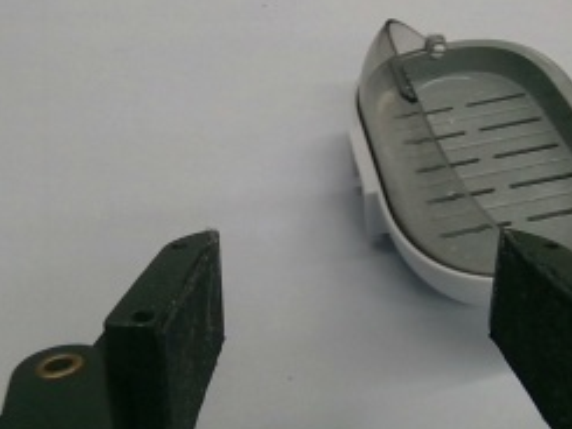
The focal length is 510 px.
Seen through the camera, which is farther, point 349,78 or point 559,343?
point 349,78

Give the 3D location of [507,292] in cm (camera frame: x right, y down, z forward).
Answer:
(4.2, 1.5, 9.3)

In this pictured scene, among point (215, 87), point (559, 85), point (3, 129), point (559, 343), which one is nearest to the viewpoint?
point (559, 343)

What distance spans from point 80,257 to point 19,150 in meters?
0.07

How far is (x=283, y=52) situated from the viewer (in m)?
0.30

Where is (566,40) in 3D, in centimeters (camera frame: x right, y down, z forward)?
(19.7, -12.2, 35.2)

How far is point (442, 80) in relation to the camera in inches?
8.70

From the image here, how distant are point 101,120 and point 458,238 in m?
0.17

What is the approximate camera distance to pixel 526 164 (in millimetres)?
183

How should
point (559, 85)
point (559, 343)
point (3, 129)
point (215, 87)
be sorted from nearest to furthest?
1. point (559, 343)
2. point (559, 85)
3. point (3, 129)
4. point (215, 87)

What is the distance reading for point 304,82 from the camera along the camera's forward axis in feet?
0.92

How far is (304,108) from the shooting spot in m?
0.27

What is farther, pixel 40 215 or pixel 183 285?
pixel 40 215

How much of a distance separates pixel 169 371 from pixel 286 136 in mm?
189

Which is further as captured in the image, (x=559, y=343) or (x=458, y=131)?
(x=458, y=131)

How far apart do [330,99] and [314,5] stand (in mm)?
104

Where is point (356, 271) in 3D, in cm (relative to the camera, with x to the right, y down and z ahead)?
(2.8, 2.2, 19.7)

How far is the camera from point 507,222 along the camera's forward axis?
0.552ft

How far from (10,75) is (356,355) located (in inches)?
8.46

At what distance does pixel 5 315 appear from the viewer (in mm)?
169

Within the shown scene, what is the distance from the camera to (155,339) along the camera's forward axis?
0.07 meters

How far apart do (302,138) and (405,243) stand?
0.10 meters

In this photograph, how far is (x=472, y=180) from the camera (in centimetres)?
18.3
